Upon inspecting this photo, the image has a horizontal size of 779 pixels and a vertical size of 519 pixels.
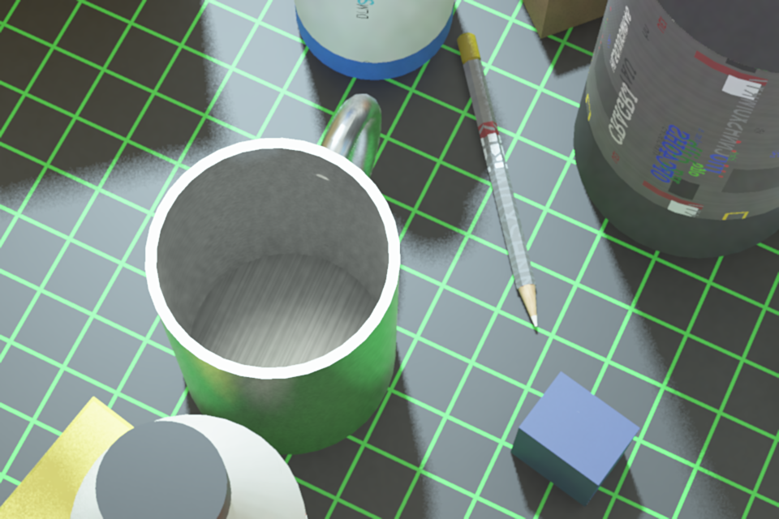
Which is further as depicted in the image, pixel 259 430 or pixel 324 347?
pixel 324 347

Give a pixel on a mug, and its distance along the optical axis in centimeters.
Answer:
[282, 282], 61.1 centimeters

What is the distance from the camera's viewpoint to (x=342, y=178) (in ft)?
1.731

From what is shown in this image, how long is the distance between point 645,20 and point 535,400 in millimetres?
160

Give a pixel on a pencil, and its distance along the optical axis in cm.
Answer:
(498, 172), 62.2 cm

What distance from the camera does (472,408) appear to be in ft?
1.970

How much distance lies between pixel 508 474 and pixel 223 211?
0.443 feet

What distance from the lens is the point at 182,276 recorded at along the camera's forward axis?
564mm

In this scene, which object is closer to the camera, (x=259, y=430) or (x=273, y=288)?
(x=259, y=430)

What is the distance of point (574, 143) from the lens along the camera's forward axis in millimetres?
631

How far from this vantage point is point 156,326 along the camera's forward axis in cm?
60.9

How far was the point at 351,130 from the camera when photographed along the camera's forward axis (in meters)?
0.538

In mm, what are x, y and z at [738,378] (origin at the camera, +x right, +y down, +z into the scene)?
(122, 42, 605)

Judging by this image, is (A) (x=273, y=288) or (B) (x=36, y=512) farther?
(A) (x=273, y=288)

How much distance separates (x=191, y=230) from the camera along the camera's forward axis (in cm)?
54.8

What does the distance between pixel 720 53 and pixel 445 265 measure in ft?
0.561

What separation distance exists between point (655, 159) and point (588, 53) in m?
0.102

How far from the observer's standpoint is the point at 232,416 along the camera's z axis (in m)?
0.556

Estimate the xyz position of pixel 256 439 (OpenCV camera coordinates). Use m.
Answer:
(-0.035, 0.047, 0.453)
